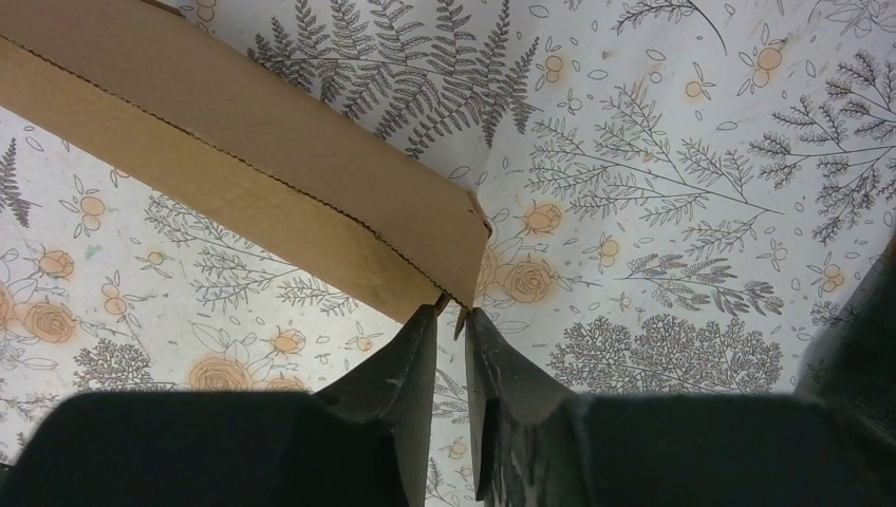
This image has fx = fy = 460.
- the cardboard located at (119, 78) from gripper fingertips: 12 centimetres
